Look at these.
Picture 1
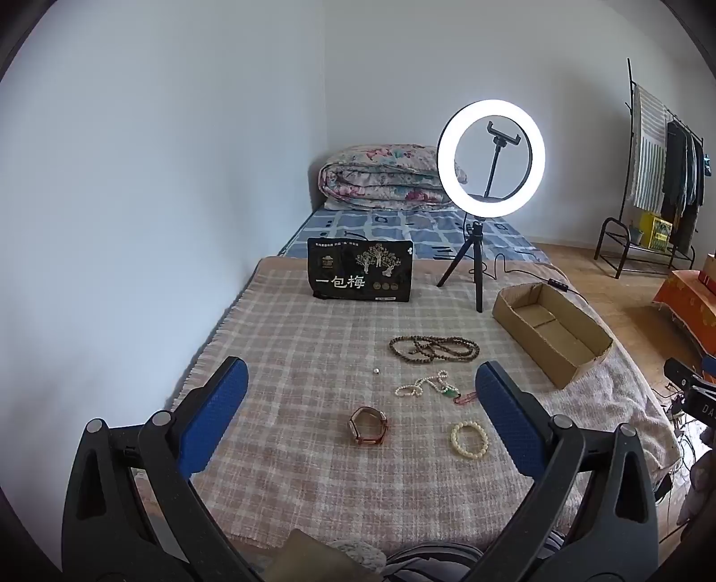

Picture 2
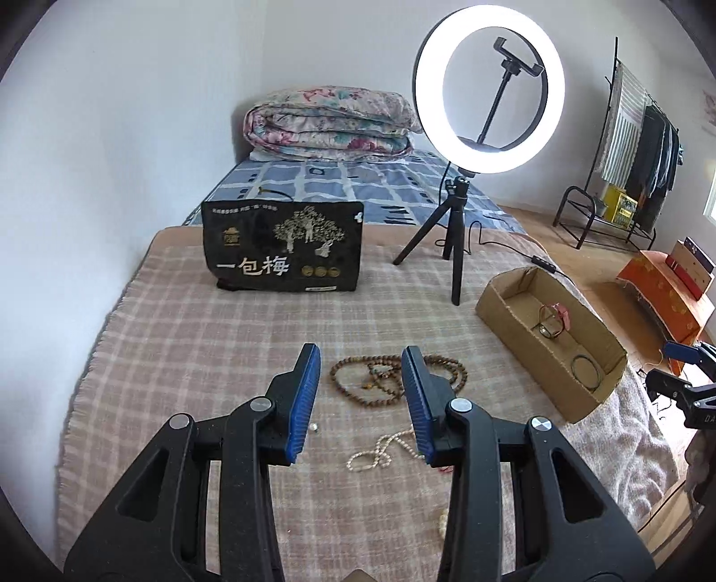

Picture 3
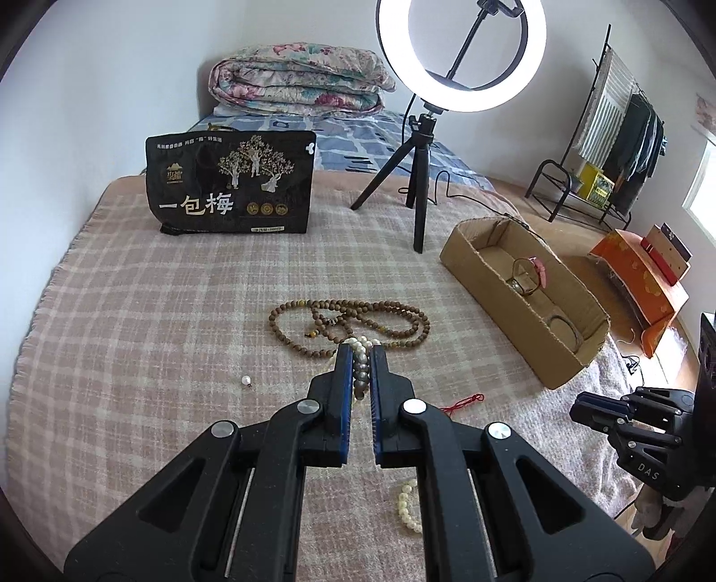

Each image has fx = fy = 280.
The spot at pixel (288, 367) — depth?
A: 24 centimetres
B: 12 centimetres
A
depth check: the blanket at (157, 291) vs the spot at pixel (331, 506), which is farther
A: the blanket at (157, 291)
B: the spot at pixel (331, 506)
A
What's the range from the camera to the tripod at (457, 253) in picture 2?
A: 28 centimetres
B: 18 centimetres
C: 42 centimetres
C
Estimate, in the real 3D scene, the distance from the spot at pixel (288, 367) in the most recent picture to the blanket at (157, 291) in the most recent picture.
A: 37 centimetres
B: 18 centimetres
B
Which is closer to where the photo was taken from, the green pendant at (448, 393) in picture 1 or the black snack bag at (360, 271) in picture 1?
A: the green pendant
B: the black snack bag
A
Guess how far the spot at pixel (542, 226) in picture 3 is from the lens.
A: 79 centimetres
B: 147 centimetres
B
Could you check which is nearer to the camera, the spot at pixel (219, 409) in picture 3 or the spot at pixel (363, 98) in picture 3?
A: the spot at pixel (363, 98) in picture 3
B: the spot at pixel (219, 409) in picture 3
B
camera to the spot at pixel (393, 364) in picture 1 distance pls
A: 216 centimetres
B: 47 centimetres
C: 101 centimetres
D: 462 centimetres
B
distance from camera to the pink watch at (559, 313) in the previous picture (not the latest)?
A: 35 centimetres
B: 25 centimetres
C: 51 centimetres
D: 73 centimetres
A
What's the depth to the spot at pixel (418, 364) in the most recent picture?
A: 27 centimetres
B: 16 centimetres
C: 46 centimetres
A
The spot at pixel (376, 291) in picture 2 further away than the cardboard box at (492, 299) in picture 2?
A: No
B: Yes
B
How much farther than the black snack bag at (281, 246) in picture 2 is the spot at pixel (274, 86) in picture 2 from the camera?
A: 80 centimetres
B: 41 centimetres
A
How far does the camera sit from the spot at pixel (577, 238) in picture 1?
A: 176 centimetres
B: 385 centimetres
A
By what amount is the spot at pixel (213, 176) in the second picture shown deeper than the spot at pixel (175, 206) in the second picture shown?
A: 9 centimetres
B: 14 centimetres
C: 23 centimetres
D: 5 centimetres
C
